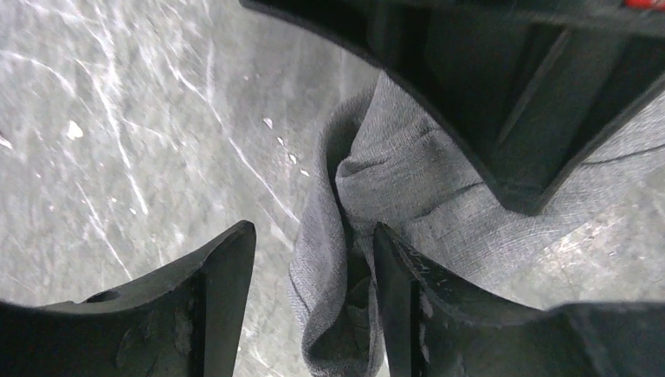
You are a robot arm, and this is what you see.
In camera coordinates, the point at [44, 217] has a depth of 26 centimeters.
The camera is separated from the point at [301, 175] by 18 centimeters.
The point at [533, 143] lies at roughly 11 centimeters from the camera.
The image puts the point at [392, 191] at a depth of 15 centimeters.
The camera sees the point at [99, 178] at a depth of 23 centimeters.
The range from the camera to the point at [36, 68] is 22 centimeters.
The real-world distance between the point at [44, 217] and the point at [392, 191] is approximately 25 centimeters.
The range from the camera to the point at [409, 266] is 10 centimeters.
